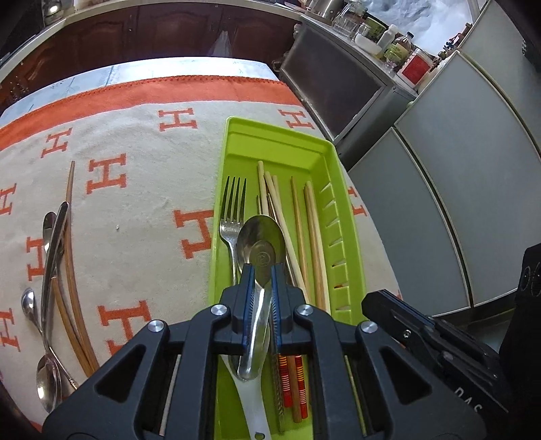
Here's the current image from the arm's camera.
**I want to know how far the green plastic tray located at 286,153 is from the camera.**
about 22.2 cm

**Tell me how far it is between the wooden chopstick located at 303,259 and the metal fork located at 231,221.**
about 7.2 cm

